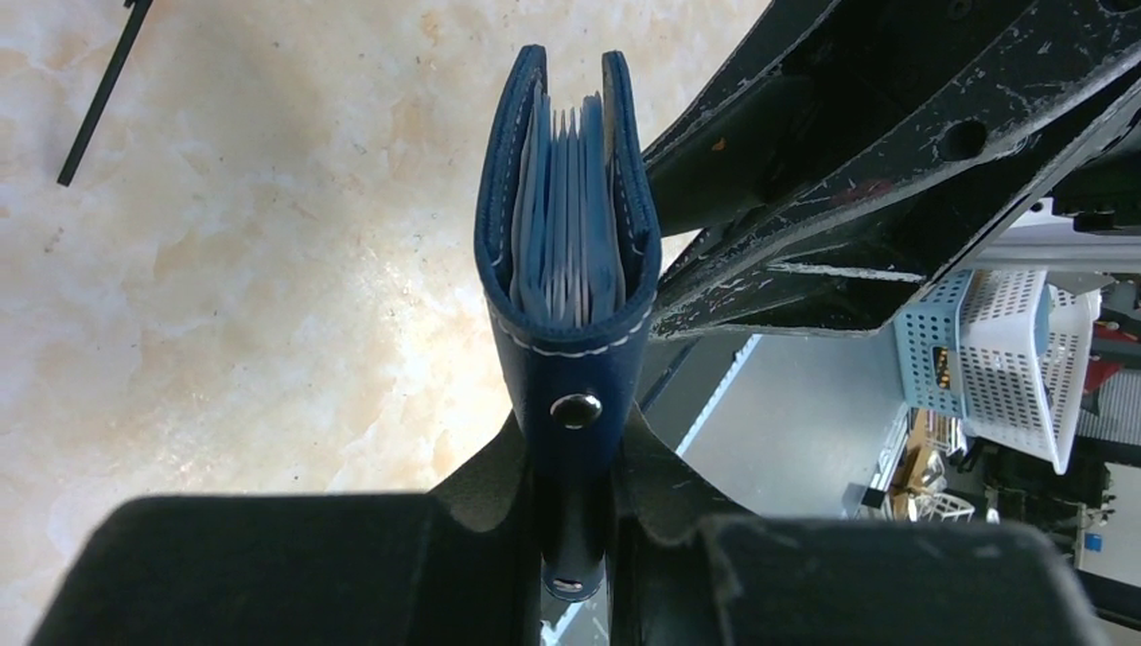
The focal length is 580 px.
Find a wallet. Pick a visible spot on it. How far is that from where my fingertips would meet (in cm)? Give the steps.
Where the fingertips would meet: at (579, 399), depth ≈ 14.9 cm
Wallet: at (568, 236), depth ≈ 8.4 cm
Ahead = object depth - fingertip depth = 8.4 - 14.9 = -6.5 cm
Right of the fingertips ≈ -0.2 cm
Down from the fingertips ≈ -3.2 cm
Distance = √(ahead² + right² + down²) = √((-6.5)² + (-0.2)² + (-3.2)²) = 7.2 cm
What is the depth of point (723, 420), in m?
0.502
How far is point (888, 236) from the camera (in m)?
0.156
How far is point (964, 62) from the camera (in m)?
0.136
